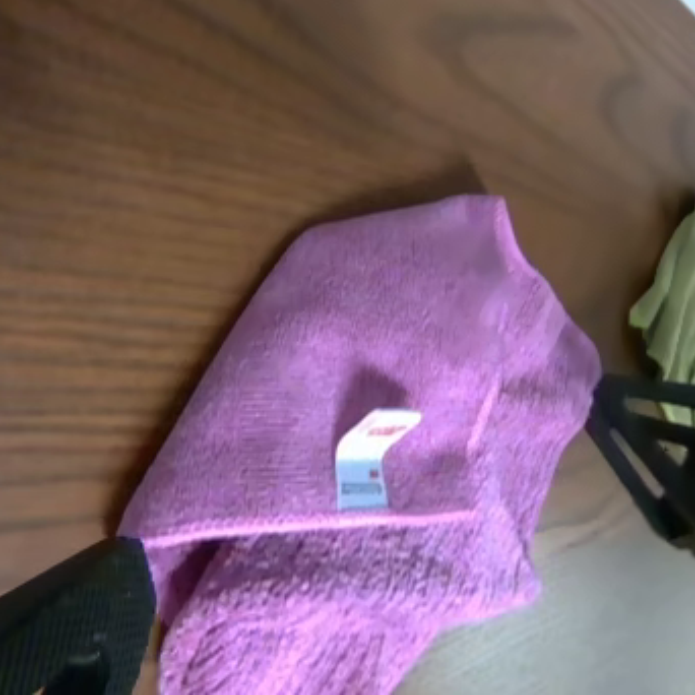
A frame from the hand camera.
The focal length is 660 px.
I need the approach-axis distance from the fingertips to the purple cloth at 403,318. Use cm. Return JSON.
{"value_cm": 12.6}
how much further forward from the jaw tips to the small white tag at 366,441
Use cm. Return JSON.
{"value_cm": 9.9}
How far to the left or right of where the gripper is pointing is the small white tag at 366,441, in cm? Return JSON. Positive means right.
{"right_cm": -2.3}
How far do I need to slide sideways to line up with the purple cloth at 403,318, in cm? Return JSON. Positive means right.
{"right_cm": -1.2}
